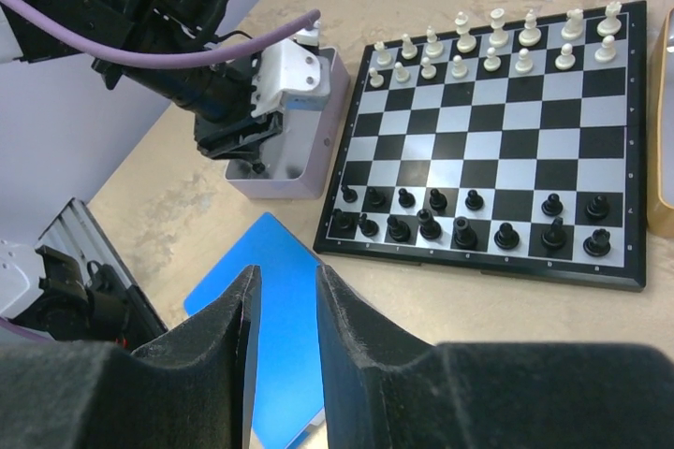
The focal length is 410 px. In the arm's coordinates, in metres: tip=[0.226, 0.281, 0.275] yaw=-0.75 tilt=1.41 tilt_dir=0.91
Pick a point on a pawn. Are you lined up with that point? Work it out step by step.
Pawn: pixel (564, 61)
Spot straight below the gripper: (428, 370)
Error right in the image ≈ 0.173 m
Error up in the image ≈ 0.268 m
Image right, in the arm's axes = (cos(yaw), sin(yaw)) = (cos(-0.75), sin(-0.75)) = (0.732, -0.682)
Image up, in the arm's axes = (-sin(yaw), cos(yaw)) = (0.682, 0.732)
Move = error right × image right + error up × image up = 0.173 × (0.732, -0.682) + 0.268 × (0.682, 0.732) = (0.309, 0.078) m
Target = tip + move = (0.226, 0.281) + (0.309, 0.078) = (0.535, 0.359) m
Distance to move = √(0.309² + 0.078²) = 0.319 m
Lined up (within 0.02 m)? 0.319 ≥ 0.02, so no
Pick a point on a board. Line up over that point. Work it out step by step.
Board: pixel (522, 137)
Spot straight below the gripper: (428, 370)
Error right in the image ≈ 0.120 m
Error up in the image ≈ 0.200 m
Image right, in the arm's axes = (cos(yaw), sin(yaw)) = (cos(-0.75), sin(-0.75)) = (0.732, -0.682)
Image up, in the arm's axes = (-sin(yaw), cos(yaw)) = (0.682, 0.732)
Move = error right × image right + error up × image up = 0.120 × (0.732, -0.682) + 0.200 × (0.682, 0.732) = (0.224, 0.065) m
Target = tip + move = (0.226, 0.281) + (0.224, 0.065) = (0.450, 0.346) m
Distance to move = √(0.224² + 0.065²) = 0.233 m
Already lined up (within 0.02 m)? 0.233 ≥ 0.02, so no
